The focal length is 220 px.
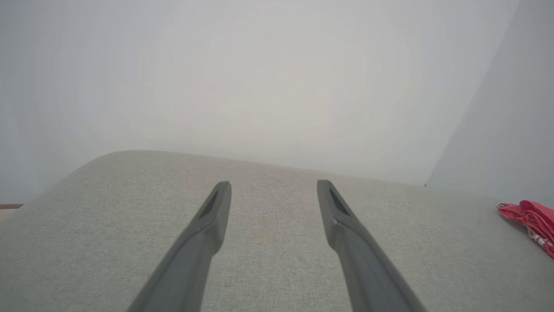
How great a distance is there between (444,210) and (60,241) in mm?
562

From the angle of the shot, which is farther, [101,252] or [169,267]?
[101,252]

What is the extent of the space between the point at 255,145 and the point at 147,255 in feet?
1.569

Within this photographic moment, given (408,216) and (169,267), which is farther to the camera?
(408,216)

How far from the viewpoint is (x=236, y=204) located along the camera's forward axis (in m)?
0.324

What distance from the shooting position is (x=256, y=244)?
0.872 feet

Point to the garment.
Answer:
[532, 221]

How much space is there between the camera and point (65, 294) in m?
0.192

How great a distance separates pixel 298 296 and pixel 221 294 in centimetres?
7.8

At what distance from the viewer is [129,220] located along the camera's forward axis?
275 mm

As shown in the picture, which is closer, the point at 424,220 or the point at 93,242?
the point at 93,242

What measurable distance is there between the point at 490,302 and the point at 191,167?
46.5cm

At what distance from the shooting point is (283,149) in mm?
699

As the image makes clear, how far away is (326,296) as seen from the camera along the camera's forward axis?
0.225 metres

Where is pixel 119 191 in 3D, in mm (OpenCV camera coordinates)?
(-238, 54, 322)

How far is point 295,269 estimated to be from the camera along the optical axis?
245 millimetres

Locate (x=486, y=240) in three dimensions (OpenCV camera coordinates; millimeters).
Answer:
(325, 132, 319)

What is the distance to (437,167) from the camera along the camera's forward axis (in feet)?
2.545
